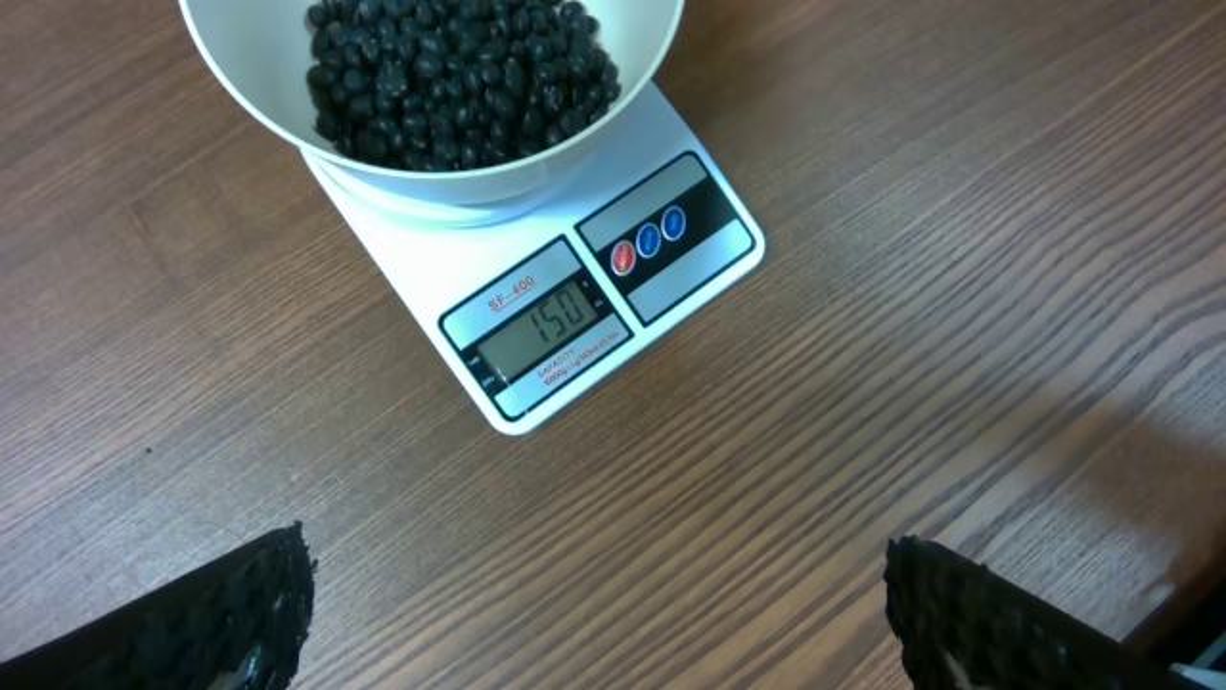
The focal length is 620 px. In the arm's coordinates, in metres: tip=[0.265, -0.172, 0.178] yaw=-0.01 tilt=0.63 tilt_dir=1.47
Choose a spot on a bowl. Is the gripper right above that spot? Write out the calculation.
Bowl: pixel (249, 35)
Where the gripper would land: (584, 492)
Error right in the picture ~ -0.122 m
Error up in the picture ~ 0.162 m
Picture right, in the arm's axes = (cos(yaw), sin(yaw)) = (cos(-0.01), sin(-0.01)) = (1.000, -0.010)
Picture up, in the arm's axes = (-sin(yaw), cos(yaw)) = (0.010, 1.000)
Move = error right * picture right + error up * picture up = -0.122 * (1.000, -0.010) + 0.162 * (0.010, 1.000) = (-0.120, 0.163) m
Goal = tip + move = (0.265, -0.172) + (-0.120, 0.163) = (0.145, -0.009) m
Length of the move = sqrt((-0.120)**2 + 0.163**2) = 0.202 m
Lined up (within 0.02 m)? 0.202 >= 0.02, so no
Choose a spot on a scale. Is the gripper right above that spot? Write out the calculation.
Scale: pixel (550, 278)
Where the gripper would land: (584, 492)
Error right in the picture ~ -0.016 m
Error up in the picture ~ 0.093 m
Picture right, in the arm's axes = (cos(yaw), sin(yaw)) = (cos(-0.01), sin(-0.01)) = (1.000, -0.010)
Picture up, in the arm's axes = (-sin(yaw), cos(yaw)) = (0.010, 1.000)
Move = error right * picture right + error up * picture up = -0.016 * (1.000, -0.010) + 0.093 * (0.010, 1.000) = (-0.015, 0.093) m
Goal = tip + move = (0.265, -0.172) + (-0.015, 0.093) = (0.250, -0.079) m
Length of the move = sqrt((-0.015)**2 + 0.093**2) = 0.094 m
Lined up (within 0.02 m)? 0.094 >= 0.02, so no
